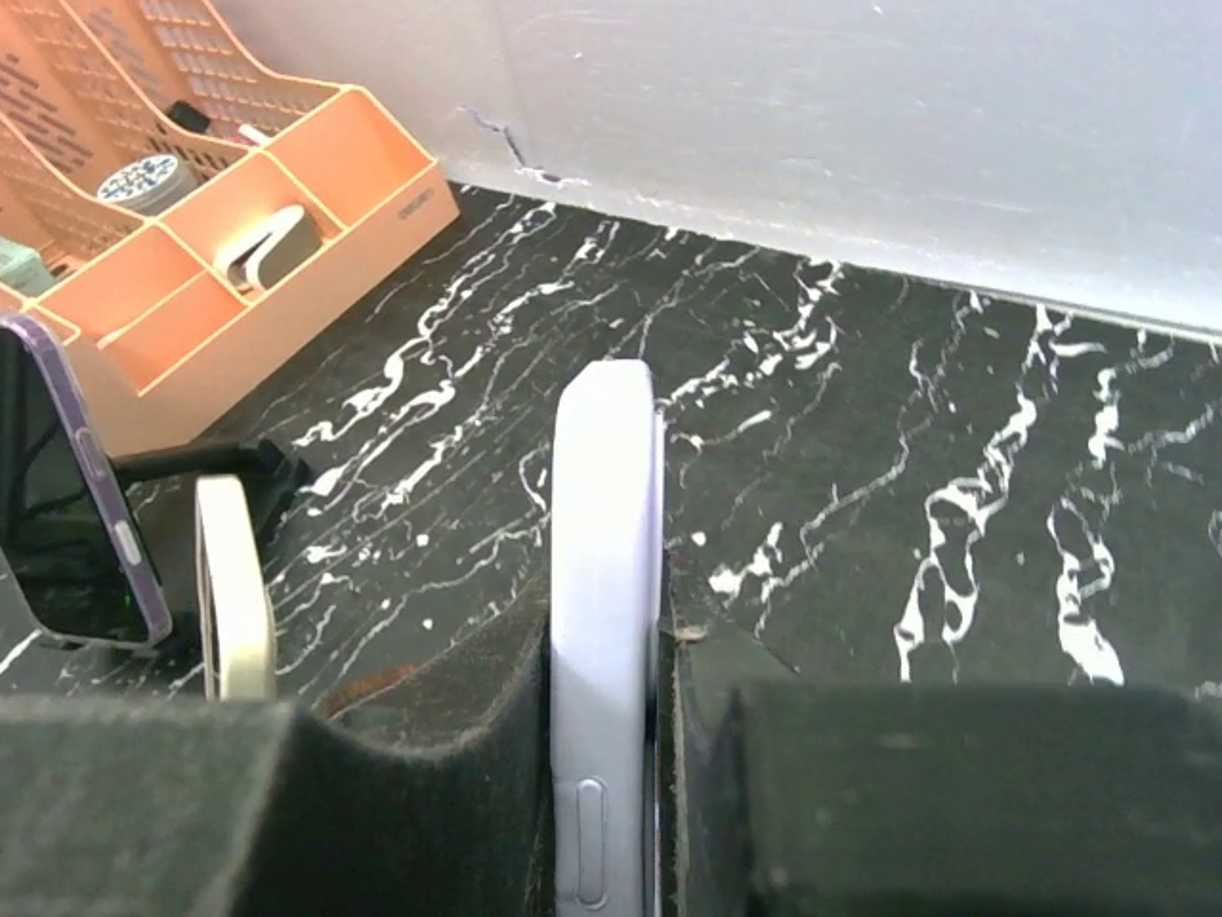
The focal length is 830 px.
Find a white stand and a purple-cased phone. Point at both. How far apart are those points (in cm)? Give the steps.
White stand: pixel (608, 425), depth ≈ 10.6 cm
Purple-cased phone: pixel (33, 335), depth ≈ 30.5 cm
Offset across the image ≈ 23.2 cm
Depth offset = 30.5 − 10.6 = 19.9 cm
Total distance = √(offset across the image² + depth offset²) = √(23.2² + 19.9²) = 30.6 cm
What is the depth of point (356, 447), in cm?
45.4
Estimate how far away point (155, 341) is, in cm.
47.6
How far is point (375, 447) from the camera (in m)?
0.451
